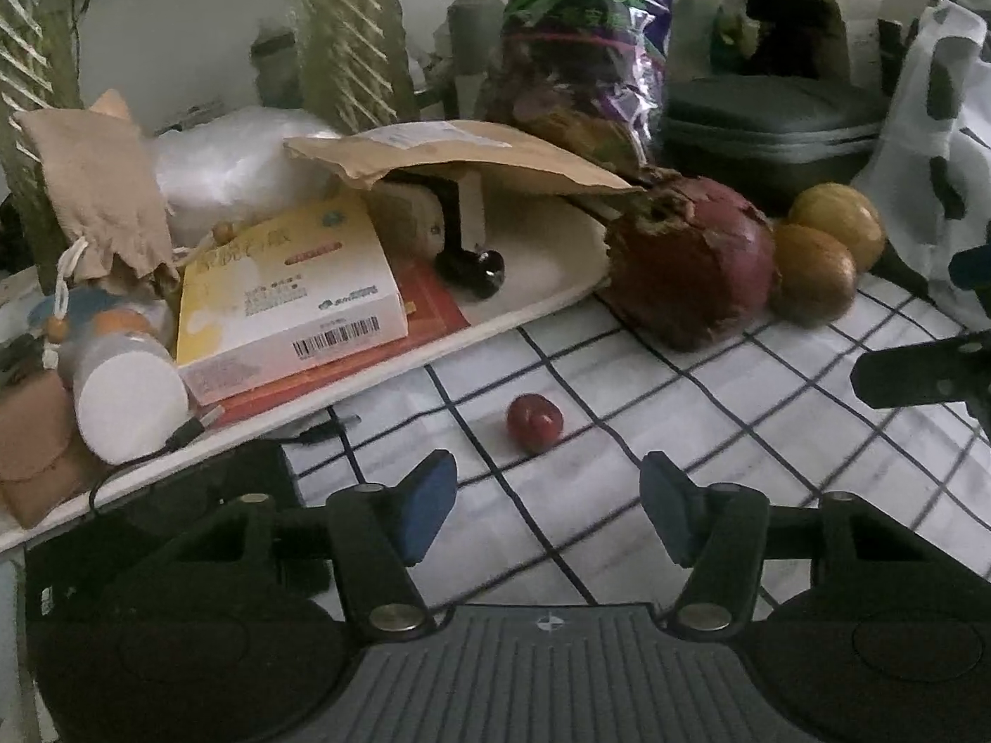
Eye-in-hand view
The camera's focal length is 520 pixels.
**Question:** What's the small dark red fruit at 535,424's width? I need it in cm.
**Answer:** Just about 2.2 cm.

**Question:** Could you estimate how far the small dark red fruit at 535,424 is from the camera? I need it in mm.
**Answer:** I'd estimate 187 mm.

